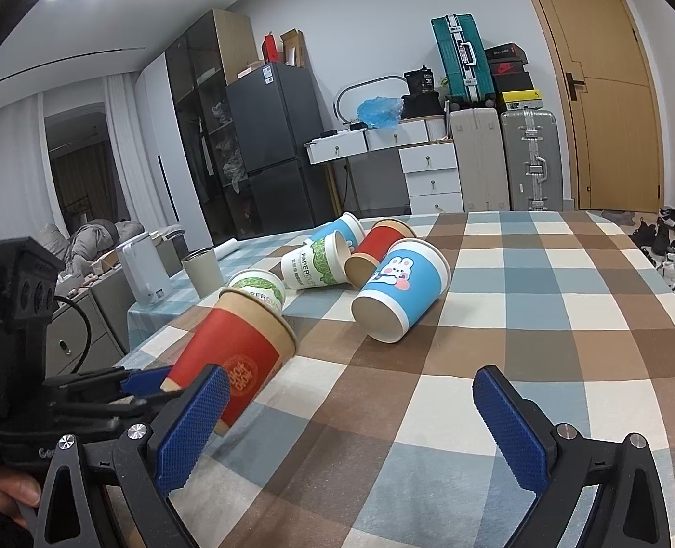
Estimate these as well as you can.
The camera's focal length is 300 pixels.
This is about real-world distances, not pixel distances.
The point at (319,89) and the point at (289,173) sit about 4.0 ft from each other.
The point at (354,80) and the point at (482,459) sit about 12.0 ft from each other.
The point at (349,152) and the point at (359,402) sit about 9.0 ft from each other.
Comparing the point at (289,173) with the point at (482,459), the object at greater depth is the point at (289,173).
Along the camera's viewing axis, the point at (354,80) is 9.6 ft out.
